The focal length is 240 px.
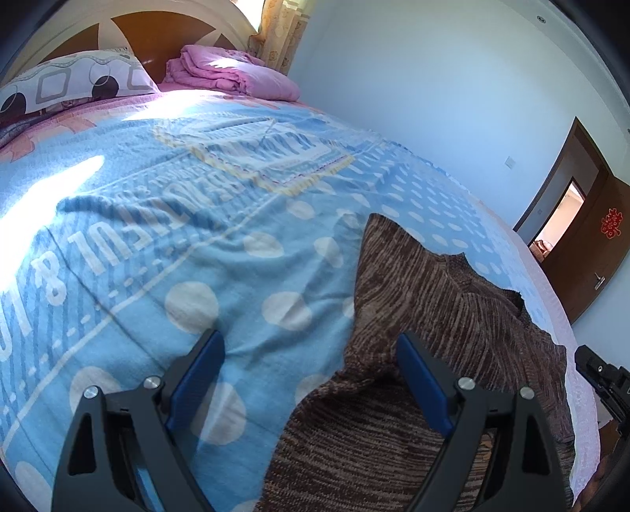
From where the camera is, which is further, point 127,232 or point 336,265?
point 336,265

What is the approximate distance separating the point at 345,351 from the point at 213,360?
74 mm

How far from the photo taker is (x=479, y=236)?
432 mm

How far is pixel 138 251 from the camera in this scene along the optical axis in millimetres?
123

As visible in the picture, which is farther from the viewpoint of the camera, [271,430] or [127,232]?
[127,232]

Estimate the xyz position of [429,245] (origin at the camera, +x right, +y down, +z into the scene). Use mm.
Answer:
(166, -34, 298)

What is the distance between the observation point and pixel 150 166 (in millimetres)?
192

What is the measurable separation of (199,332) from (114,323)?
46 millimetres

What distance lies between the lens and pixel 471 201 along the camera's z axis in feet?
2.478

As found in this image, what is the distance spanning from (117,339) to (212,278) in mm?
66

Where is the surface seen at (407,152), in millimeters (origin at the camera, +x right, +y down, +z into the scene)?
(476, -559, 983)

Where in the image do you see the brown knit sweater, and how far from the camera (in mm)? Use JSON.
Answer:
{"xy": [453, 315], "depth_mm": 172}

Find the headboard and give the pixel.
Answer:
[118,39]

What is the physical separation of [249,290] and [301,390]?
0.064 meters

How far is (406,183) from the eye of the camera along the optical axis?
48.5 centimetres

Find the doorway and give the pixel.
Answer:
(559, 221)

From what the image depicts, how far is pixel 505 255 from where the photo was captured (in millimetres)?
447

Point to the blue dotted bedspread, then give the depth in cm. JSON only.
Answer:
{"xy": [197, 236], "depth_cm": 15.1}

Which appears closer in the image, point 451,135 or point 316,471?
point 316,471

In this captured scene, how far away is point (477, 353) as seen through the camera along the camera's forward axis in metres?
0.150

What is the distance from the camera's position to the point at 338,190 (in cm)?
30.2
